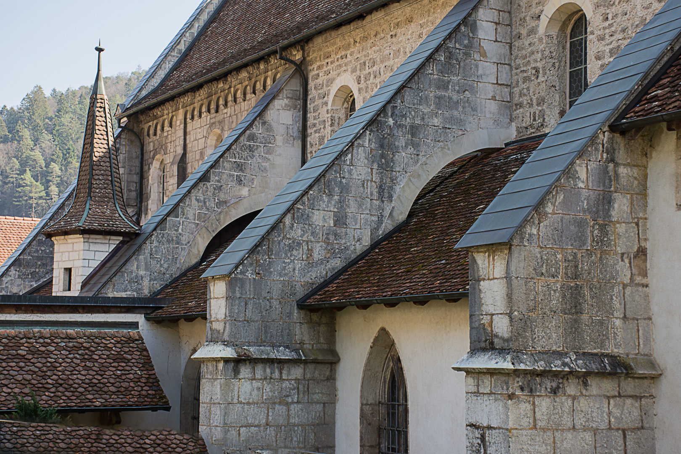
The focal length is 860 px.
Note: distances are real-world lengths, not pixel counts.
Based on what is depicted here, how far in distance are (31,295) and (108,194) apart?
3.52 m

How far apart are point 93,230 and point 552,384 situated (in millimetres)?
11679

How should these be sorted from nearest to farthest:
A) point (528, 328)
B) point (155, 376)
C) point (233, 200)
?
point (528, 328)
point (155, 376)
point (233, 200)

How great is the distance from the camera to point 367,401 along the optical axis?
40.2 feet

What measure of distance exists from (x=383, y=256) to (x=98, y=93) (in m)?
9.74

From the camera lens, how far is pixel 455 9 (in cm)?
1387

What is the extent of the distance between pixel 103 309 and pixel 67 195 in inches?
344

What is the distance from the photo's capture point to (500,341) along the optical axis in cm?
812

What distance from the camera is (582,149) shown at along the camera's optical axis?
850cm

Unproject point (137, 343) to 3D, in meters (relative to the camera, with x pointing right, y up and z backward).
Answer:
(-3.57, -2.05, -15.22)

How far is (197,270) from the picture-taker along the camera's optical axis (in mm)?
16531

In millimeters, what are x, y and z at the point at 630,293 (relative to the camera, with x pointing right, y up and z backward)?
(2932, -674, -8742)

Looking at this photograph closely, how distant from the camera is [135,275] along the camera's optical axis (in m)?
16.2

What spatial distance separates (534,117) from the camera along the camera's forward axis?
44.3ft

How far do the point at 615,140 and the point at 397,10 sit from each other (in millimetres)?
7852

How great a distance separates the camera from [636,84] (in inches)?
346

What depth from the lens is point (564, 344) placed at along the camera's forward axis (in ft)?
27.0

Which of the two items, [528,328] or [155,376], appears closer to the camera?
[528,328]

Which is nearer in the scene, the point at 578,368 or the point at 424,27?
the point at 578,368

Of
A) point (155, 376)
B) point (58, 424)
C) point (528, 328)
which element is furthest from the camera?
point (155, 376)

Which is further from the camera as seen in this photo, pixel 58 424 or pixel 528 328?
pixel 58 424

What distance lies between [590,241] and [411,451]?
4.18 m

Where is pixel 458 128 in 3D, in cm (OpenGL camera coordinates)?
(183, 153, -1338)
